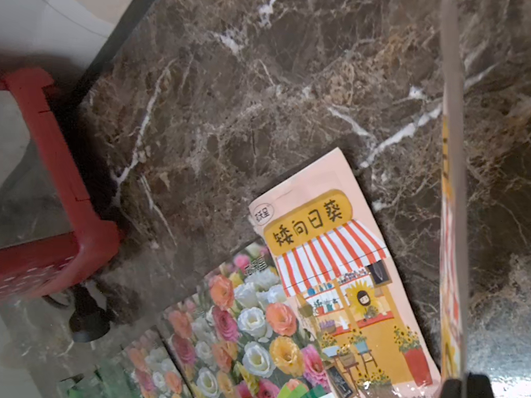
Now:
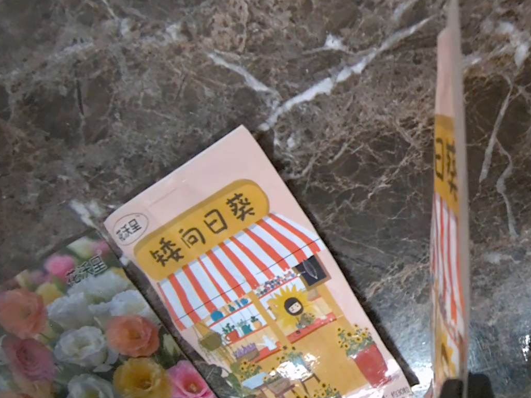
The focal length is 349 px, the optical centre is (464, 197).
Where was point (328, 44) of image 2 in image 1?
[411, 95]
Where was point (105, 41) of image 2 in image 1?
[268, 102]
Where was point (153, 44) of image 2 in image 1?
[294, 102]
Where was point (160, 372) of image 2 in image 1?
[297, 351]
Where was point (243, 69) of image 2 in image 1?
[350, 118]
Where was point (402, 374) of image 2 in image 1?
hidden
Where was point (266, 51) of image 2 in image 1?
[366, 103]
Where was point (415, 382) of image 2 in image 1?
out of view
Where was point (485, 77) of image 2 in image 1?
out of view
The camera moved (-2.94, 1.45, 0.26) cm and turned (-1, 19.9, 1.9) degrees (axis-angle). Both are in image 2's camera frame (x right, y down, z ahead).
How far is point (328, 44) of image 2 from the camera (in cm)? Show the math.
Match in image 1: (411, 95)
Lens distortion: small, but non-square pixels can throw off triangulation
Estimated depth ≈ 16.8 cm
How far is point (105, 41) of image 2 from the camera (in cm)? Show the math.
Match in image 1: (268, 102)
Lens distortion: small, but non-square pixels can throw off triangulation
Estimated depth ≈ 17.6 cm
